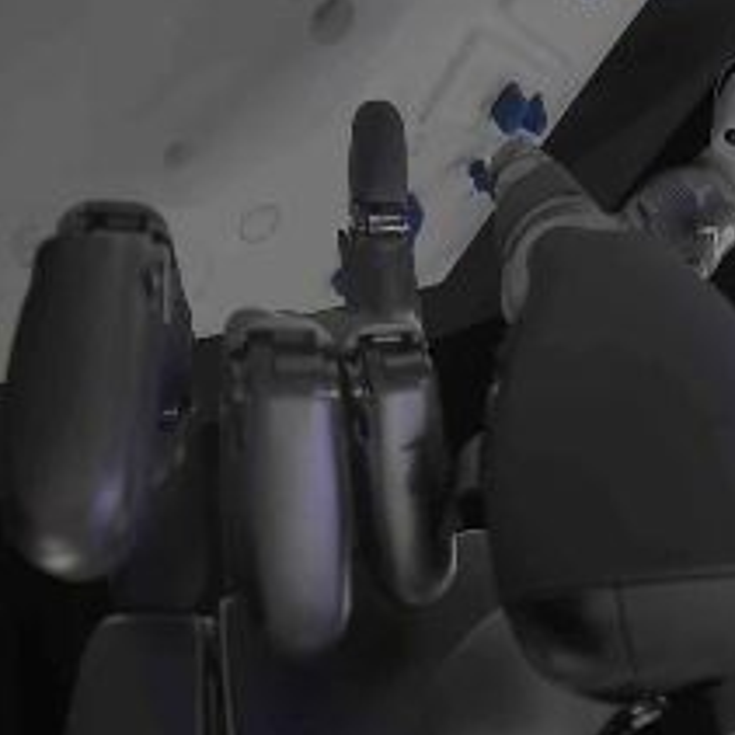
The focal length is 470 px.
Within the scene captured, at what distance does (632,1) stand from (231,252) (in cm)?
30.8

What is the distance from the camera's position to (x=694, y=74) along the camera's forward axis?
441 mm

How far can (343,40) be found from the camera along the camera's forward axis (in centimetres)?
16.9

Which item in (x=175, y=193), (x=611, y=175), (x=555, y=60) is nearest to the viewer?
(x=175, y=193)

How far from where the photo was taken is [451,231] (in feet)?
1.273

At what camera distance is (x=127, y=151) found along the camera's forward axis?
0.511ft

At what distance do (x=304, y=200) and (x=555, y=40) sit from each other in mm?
178

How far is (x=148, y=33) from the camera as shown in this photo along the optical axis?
0.126 meters

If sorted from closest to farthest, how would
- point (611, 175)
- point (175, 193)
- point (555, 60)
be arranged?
point (175, 193) → point (555, 60) → point (611, 175)

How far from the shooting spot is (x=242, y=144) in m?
0.185

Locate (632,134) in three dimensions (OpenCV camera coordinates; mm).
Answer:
(314, -219, 466)

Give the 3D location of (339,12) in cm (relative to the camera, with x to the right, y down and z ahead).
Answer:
(-1.4, -10.7, 15.7)

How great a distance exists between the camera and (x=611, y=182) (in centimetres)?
55.5

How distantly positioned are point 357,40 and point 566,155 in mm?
304

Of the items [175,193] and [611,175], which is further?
[611,175]

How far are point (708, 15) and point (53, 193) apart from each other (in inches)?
22.34

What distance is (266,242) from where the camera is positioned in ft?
0.862

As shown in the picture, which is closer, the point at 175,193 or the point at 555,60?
the point at 175,193

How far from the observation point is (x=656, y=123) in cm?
49.0

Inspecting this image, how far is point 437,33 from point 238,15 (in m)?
0.111

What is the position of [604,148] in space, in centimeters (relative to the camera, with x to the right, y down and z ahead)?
(26.1, -19.2, 44.8)

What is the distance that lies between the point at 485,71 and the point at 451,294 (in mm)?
288
